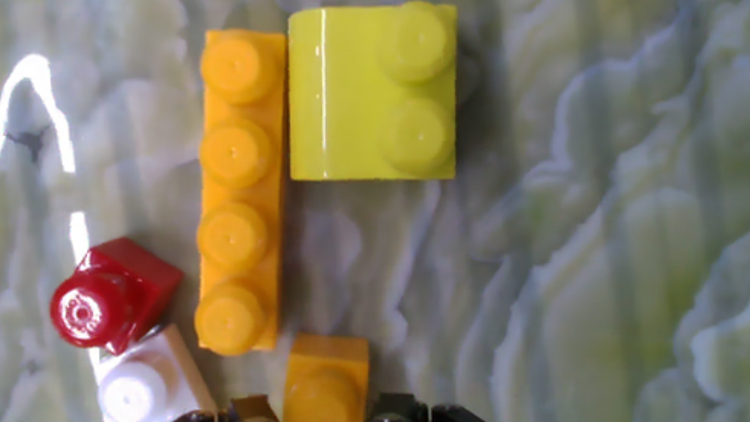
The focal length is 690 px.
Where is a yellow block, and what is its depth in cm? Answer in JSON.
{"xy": [373, 54], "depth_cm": 24.6}
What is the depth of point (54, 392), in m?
0.300
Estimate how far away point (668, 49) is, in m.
0.281
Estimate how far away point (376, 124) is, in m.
0.247
